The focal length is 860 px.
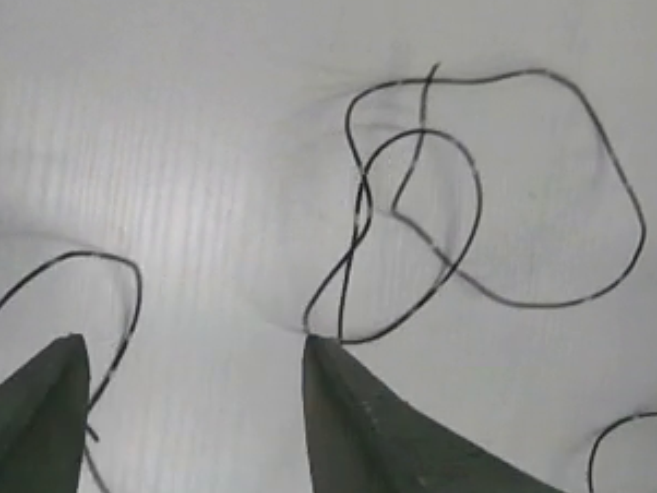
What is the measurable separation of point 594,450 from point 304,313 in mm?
138

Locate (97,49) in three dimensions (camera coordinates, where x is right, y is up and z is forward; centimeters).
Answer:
(-7.0, 5.9, 24.7)

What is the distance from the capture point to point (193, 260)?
0.878ft

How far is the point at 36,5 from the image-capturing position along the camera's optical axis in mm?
238

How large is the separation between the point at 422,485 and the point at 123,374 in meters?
0.19

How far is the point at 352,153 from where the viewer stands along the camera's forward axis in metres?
0.29

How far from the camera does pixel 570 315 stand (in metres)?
0.34

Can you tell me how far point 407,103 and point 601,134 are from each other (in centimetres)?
8.5

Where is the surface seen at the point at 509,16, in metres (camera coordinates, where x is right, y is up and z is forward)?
(0.062, 0.081, 0.315)

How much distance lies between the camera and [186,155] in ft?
0.86

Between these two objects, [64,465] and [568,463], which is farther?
[568,463]

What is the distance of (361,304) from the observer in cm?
29.7

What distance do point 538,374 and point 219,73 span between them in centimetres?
16.5

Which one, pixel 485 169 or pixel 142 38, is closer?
pixel 142 38

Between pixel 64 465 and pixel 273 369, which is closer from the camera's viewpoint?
pixel 64 465

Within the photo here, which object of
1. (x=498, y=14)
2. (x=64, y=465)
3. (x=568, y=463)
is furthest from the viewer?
(x=568, y=463)

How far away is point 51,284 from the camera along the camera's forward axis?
0.25m

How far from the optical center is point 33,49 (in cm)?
23.9

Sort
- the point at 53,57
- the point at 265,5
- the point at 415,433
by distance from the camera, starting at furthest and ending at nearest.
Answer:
1. the point at 265,5
2. the point at 53,57
3. the point at 415,433

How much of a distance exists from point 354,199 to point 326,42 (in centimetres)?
5.3

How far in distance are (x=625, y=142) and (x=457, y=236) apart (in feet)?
0.27

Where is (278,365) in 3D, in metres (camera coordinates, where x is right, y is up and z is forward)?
(-0.019, -0.040, 0.285)

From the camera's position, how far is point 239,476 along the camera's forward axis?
28.2 cm
